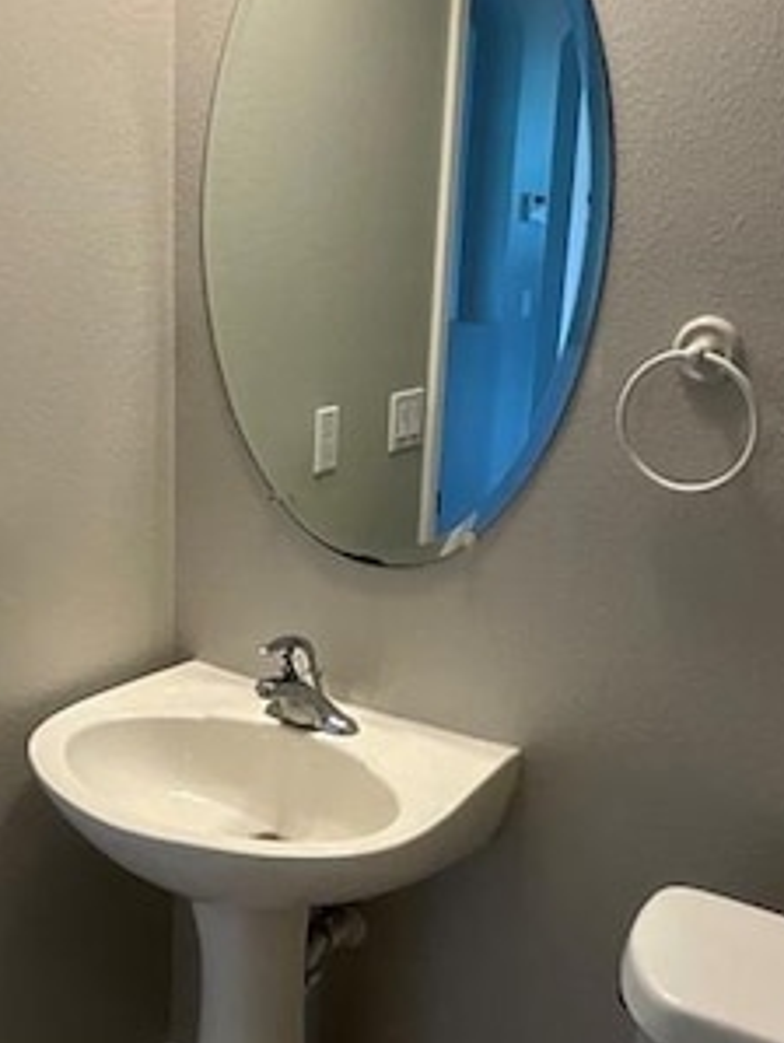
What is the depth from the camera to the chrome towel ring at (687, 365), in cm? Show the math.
Edge pixels: (696, 316), (695, 500)
True span across the line of sight: about 19.2 cm
Span in pixels = sqrt((696 - 695)^2 + (500 - 316)^2) = 184 px
Focal length: about 1220 px
Depth = focal length * true span / span in pixels = 1220 * 19.2 / 184 = 127.3 cm
